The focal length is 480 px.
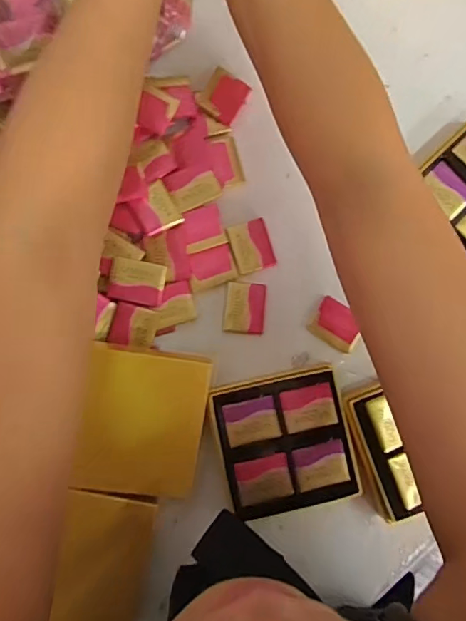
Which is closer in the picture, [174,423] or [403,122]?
[174,423]

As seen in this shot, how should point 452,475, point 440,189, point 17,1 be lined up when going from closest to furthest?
point 452,475
point 17,1
point 440,189

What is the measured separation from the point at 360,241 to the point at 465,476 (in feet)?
0.431

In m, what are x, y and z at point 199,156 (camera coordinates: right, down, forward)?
(-0.027, -0.123, 0.381)

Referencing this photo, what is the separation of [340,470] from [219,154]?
0.261m

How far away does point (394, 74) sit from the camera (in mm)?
414

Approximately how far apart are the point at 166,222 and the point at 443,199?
217mm

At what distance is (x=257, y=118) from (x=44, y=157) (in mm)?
194

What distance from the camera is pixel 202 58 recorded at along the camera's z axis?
1.317 feet

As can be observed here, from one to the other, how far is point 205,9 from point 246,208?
0.176 metres

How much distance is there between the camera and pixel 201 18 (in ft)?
1.323

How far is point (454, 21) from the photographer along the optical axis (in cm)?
41.3

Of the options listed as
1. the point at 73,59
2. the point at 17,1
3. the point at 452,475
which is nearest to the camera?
the point at 452,475

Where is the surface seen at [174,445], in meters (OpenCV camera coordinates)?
(-0.043, 0.098, 0.351)

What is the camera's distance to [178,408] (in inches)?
13.88

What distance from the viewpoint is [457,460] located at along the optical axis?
221mm

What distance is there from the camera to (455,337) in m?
0.236

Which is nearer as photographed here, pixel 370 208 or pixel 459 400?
pixel 459 400

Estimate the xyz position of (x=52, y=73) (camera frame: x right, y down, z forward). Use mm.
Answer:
(-99, -130, 262)

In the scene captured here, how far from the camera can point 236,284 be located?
1.241ft

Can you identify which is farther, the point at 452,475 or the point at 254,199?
the point at 254,199

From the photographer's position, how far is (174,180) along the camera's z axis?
0.375 m
